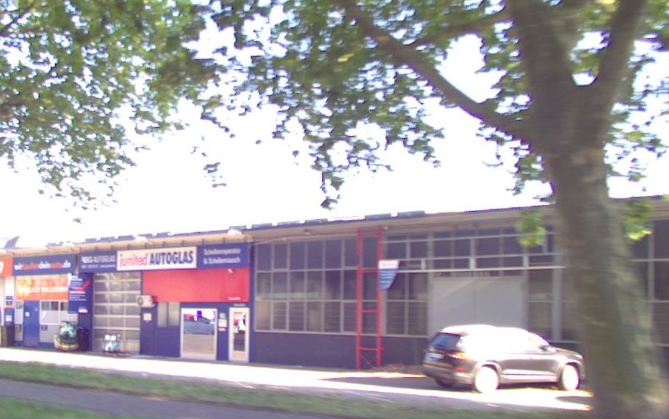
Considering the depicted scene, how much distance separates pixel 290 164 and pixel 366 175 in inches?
67.9

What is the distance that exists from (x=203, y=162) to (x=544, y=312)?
1478 cm

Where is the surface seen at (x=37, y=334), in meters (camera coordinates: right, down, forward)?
(-15.49, 6.25, 36.19)

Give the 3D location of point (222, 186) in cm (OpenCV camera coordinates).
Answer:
(-196, -40, 1285)

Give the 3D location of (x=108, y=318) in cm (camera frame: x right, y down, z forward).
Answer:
(-1164, 541, 3633)

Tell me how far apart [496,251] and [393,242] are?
3.57 m

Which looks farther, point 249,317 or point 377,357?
point 249,317

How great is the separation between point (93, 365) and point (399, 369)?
15498mm

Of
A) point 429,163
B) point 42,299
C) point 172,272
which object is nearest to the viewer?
point 429,163

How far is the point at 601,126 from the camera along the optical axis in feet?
29.9

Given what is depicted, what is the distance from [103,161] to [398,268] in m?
11.0

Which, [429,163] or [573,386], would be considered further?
[573,386]

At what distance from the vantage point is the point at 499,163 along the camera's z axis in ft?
51.3

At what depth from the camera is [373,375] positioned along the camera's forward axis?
2643 centimetres

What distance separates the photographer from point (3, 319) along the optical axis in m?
37.8

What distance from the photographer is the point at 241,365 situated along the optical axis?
1272 inches

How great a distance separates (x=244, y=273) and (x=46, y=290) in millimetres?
13166

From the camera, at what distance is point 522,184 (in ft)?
51.2

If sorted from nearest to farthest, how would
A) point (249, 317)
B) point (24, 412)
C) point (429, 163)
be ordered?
point (24, 412) → point (429, 163) → point (249, 317)

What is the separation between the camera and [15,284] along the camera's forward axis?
37.3 m

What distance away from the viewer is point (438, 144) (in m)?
16.9

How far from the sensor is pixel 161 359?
104 feet
